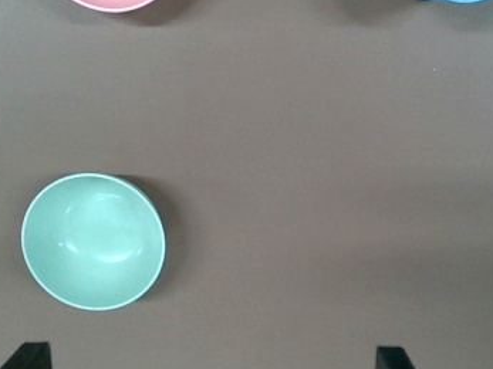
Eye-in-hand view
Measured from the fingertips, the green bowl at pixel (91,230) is 17 in away.
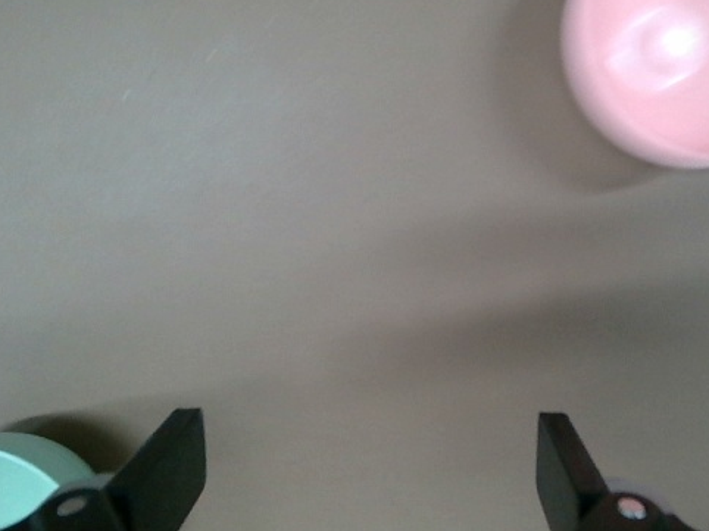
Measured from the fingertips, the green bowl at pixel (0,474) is 13 in away.
